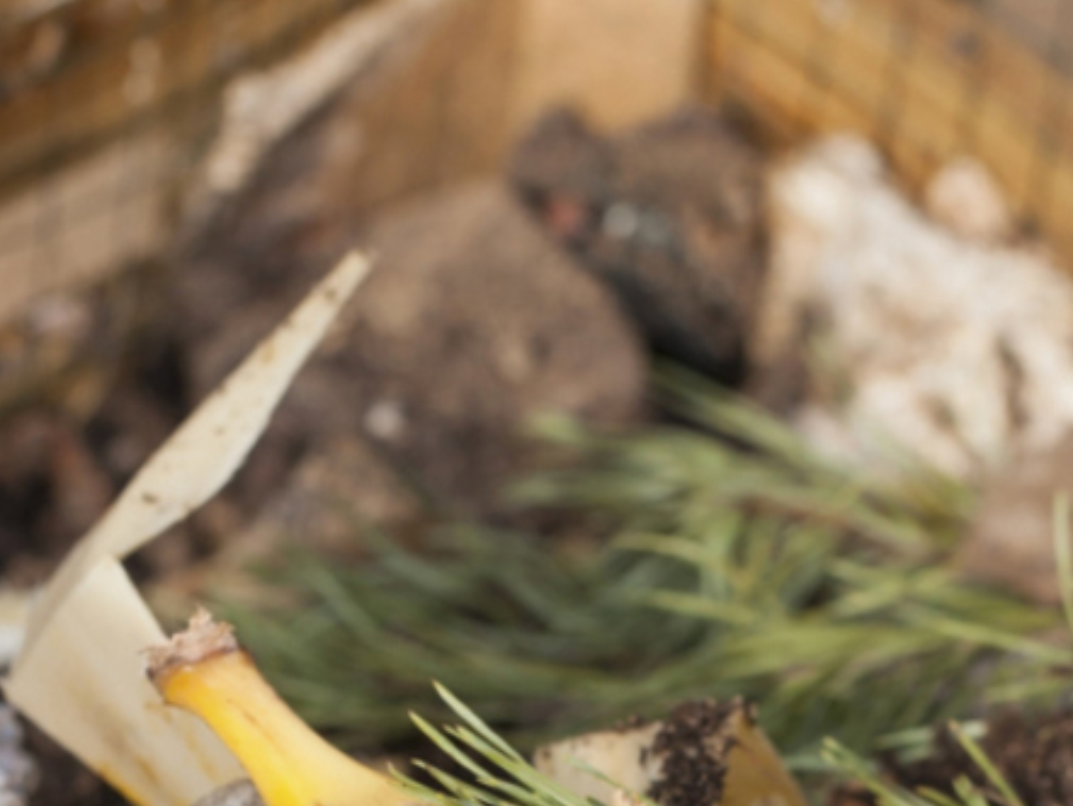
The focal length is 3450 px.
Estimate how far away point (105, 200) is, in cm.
99.6
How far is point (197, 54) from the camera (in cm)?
98.1
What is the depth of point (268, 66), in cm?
100.1
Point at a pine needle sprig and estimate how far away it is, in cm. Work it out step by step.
Location: (668, 596)
Edges: (246, 610), (1054, 610)
Apparent size = 1054 - 246 = 808 px
Physical size ≈ 19.6 cm
Depth = focal length · physical size / apparent size = 3450 · 19.6 / 808 = 83.7 cm
